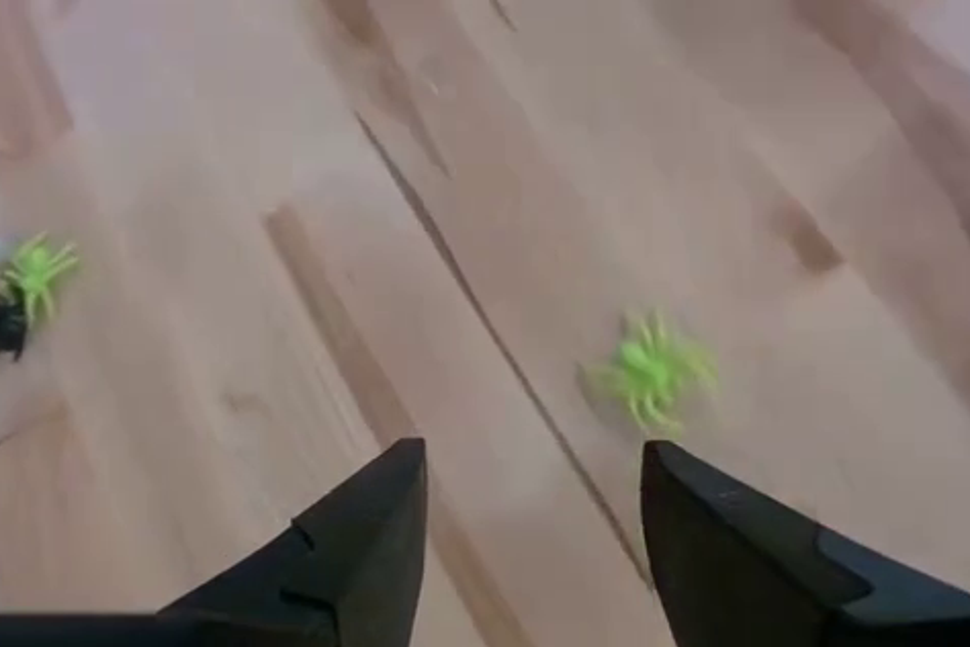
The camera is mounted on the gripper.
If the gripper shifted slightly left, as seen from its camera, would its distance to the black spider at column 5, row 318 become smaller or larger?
Smaller.

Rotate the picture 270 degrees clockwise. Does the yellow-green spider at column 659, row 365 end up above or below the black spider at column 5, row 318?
Above.

